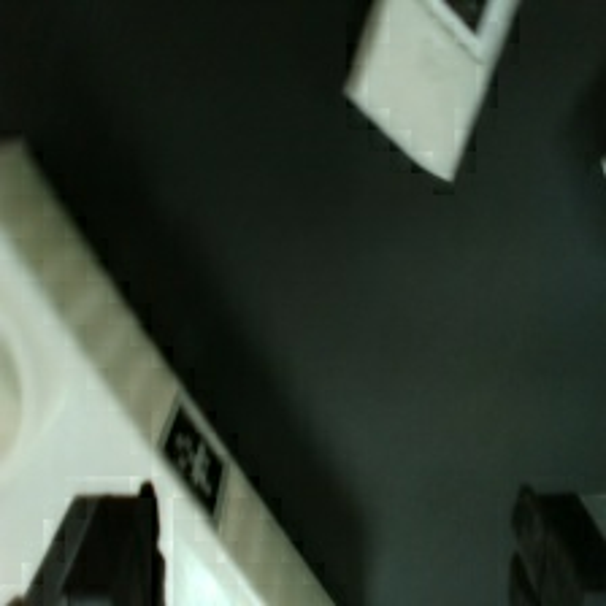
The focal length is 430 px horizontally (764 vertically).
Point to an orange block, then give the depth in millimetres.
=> I can't tell, because I don't see any orange block.
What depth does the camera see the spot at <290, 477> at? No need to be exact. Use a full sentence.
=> From the look of it, the spot at <290, 477> is 163 mm from the camera.
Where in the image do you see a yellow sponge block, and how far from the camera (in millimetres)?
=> I can't see the yellow sponge block here.
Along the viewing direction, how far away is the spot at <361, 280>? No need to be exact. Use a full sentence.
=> From the look of it, the spot at <361, 280> is 154 mm from the camera.
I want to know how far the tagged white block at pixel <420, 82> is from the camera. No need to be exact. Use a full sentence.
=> The camera is separated from the tagged white block at pixel <420, 82> by 115 mm.
